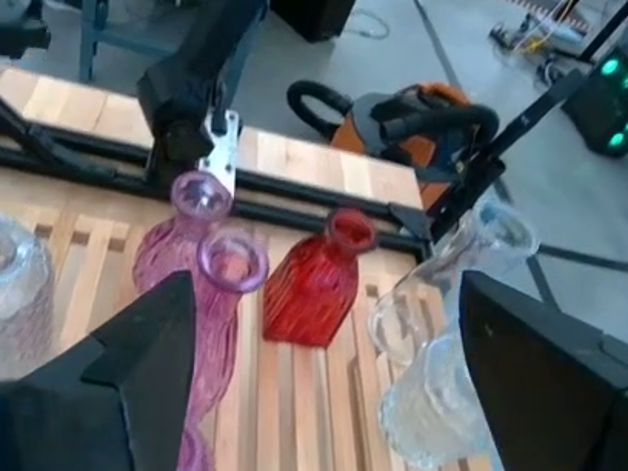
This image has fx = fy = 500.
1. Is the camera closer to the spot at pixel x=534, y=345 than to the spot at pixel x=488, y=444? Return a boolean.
true
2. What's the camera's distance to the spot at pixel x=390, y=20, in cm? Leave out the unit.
328.5
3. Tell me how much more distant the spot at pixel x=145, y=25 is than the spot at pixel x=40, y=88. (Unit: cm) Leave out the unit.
129.7
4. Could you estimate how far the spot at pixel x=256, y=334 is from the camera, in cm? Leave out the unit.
37.1
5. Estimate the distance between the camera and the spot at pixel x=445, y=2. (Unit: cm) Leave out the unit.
386.9
